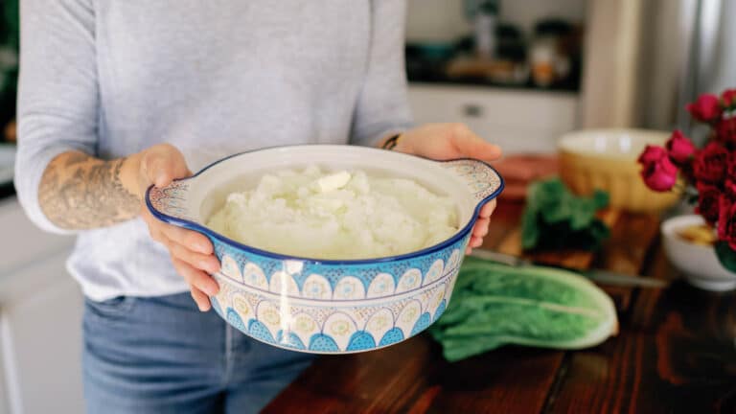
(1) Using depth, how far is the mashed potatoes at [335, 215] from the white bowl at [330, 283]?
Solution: 4.0 in
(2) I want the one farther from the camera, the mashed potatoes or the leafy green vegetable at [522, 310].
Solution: the leafy green vegetable
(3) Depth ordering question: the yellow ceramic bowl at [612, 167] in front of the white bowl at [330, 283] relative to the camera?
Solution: nope
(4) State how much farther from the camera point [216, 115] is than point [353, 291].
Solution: 11.5 in
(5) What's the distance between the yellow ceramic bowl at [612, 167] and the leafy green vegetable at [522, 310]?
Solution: 18.2 in
